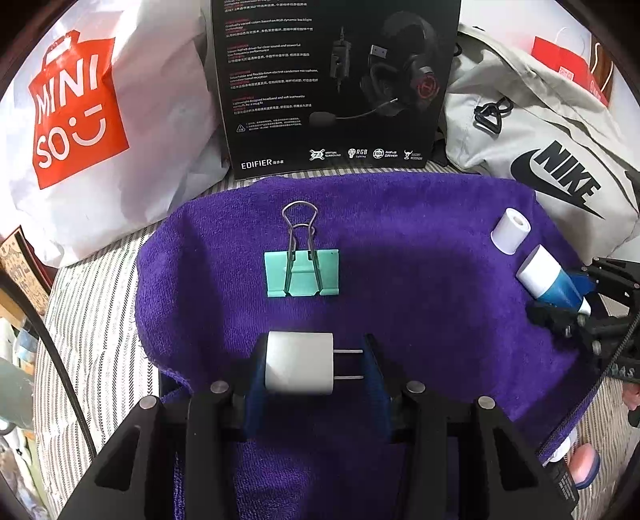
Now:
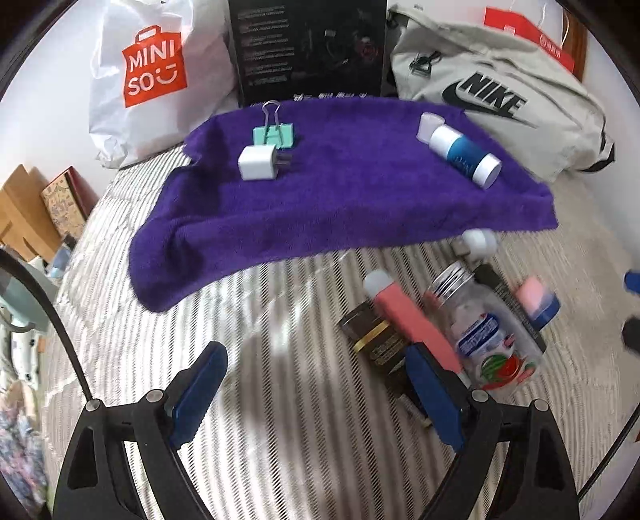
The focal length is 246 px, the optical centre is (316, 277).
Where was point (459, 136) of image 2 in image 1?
[558, 271]
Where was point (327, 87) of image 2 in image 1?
[362, 139]
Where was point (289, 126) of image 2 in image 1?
[332, 255]
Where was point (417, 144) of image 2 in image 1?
[498, 261]
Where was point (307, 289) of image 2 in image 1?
out of view
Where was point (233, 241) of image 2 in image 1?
out of view
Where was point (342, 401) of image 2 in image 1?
out of view
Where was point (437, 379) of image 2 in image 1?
on the gripper
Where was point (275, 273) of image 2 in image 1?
out of view
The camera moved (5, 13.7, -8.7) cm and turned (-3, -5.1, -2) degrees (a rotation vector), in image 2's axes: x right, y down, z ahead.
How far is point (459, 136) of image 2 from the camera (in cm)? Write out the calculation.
In image 1: (558, 271)
Lens distortion: too large to triangulate
Depth by eye ≈ 18.8 cm
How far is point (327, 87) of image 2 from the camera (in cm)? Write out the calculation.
In image 1: (362, 139)
Lens distortion: too large to triangulate
Depth by eye ≈ 27.9 cm
